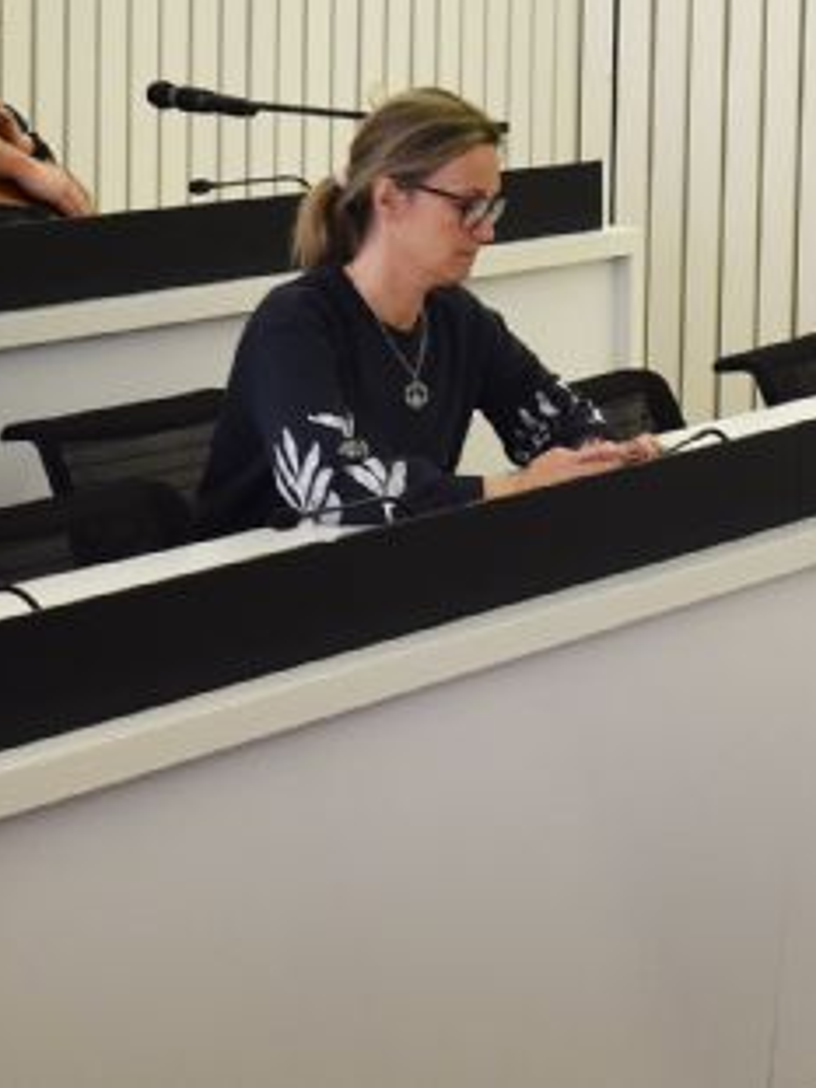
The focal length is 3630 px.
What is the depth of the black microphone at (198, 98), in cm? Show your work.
Edge pixels: (144, 93), (264, 110)
Actual size across the line of sight ≈ 23.3 cm
Size in the image = sqrt((264 - 144)^2 + (110 - 93)^2) = 121 px
Distance = focal length * actual size / size in the image = 3630 * 23.3 / 121 = 699.0 cm
